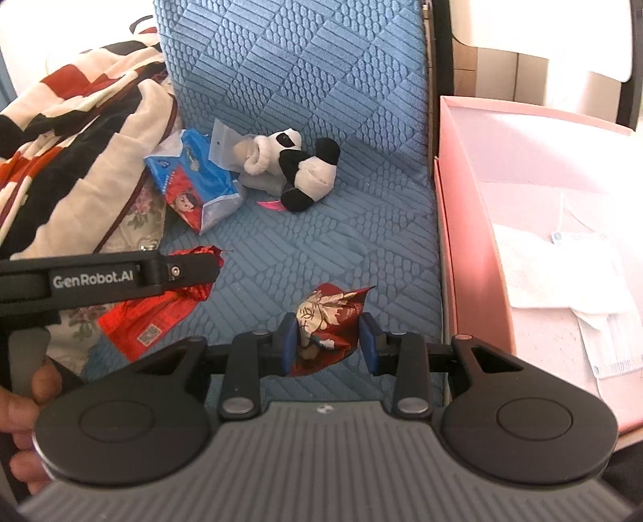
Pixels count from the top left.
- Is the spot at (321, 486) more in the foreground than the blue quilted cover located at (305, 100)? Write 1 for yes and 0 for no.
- 1
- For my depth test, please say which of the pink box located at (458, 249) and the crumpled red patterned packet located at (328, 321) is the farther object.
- As for the pink box located at (458, 249) and the crumpled red patterned packet located at (328, 321), the farther away is the pink box.
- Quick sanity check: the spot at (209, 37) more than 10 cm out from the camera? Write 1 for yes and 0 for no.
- 1
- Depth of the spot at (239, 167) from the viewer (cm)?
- In this image, the depth of the spot at (239, 167) is roughly 38.7 cm.
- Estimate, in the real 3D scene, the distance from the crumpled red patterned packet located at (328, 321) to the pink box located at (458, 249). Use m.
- The distance from the crumpled red patterned packet located at (328, 321) to the pink box located at (458, 249) is 0.145 m.
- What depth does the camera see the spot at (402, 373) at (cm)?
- In this image, the depth of the spot at (402, 373) is roughly 6.8 cm.
